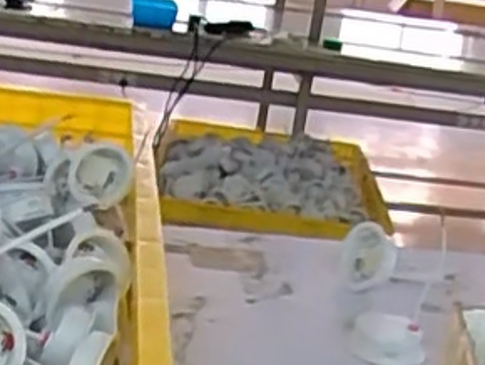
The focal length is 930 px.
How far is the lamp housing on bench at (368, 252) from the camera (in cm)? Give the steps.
Endpoints: (367, 221), (367, 289)
True size ≈ 7.2 cm
Apparent size = 289 - 221 = 68 px
Depth = focal length * true size / apparent size = 930 * 7.2 / 68 = 98.5 cm
